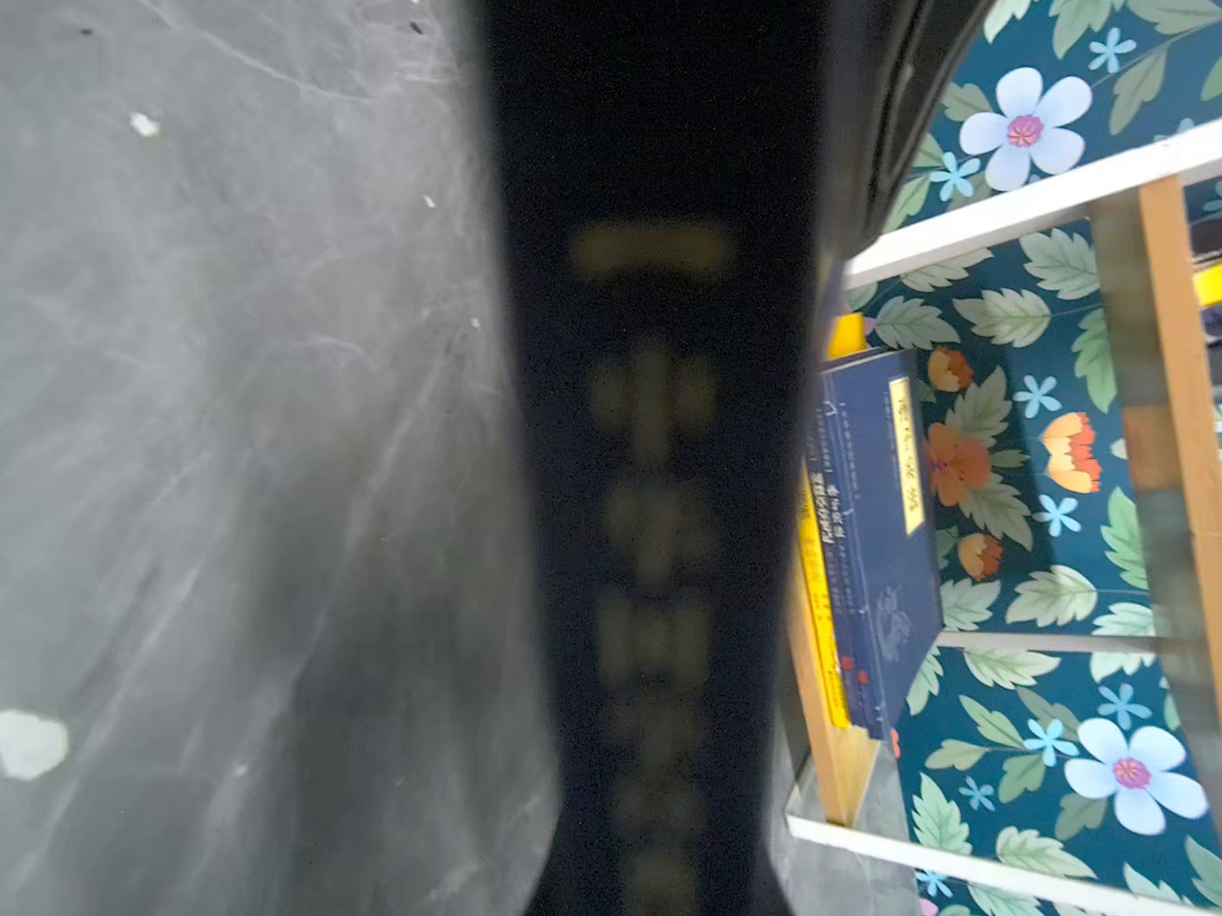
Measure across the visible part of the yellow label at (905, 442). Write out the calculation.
True size ≈ 9.0 cm
Edge pixels: (899, 378), (915, 528)
Size in pixels = √((915 - 899)² + (528 - 378)²) = 151 px
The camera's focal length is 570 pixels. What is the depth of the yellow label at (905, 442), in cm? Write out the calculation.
Depth = focal length × true size / size in pixels = 570 × 9.0 / 151 = 34.0 cm
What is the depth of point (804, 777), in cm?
35.4
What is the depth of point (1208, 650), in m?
0.222
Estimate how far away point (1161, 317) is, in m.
0.207
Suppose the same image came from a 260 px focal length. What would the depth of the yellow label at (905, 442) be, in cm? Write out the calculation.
Depth = focal length × true size / size in pixels = 260 × 9.0 / 151 = 15.5 cm
